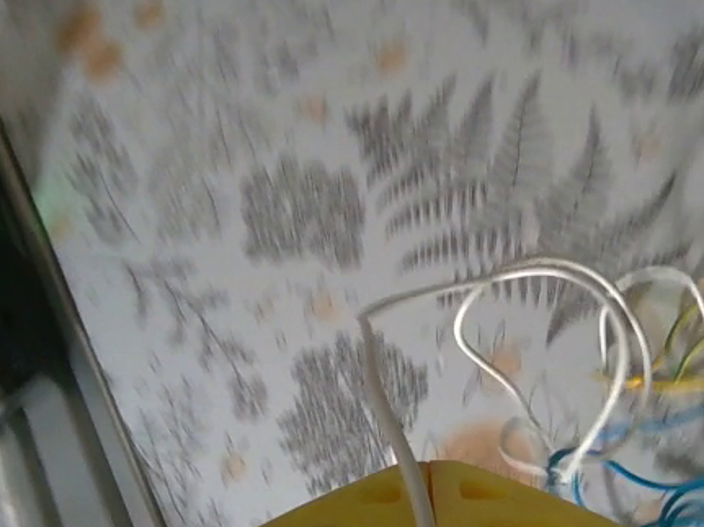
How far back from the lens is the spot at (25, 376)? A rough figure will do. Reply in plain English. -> The depth of the spot at (25, 376) is 12 inches.
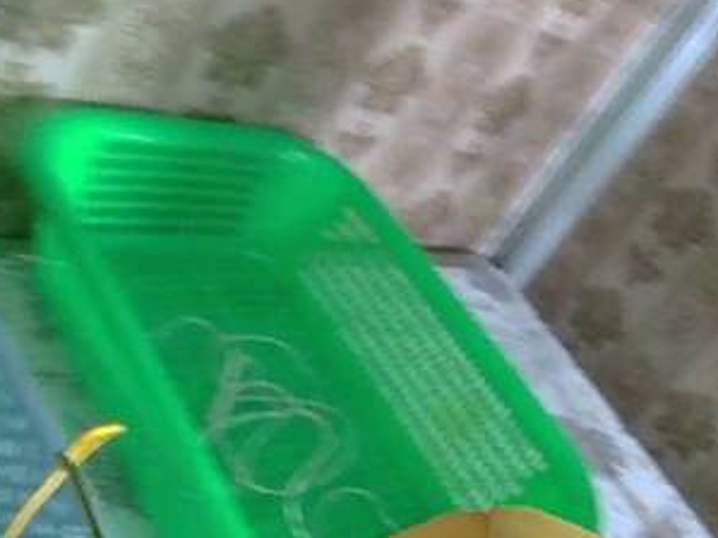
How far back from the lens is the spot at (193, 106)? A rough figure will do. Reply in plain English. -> The depth of the spot at (193, 106) is 26 inches.
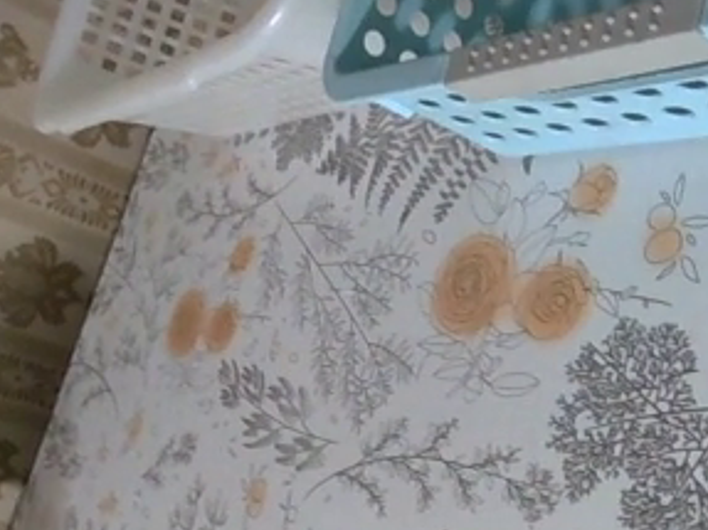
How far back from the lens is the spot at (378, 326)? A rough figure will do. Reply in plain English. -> The depth of the spot at (378, 326) is 16 inches.
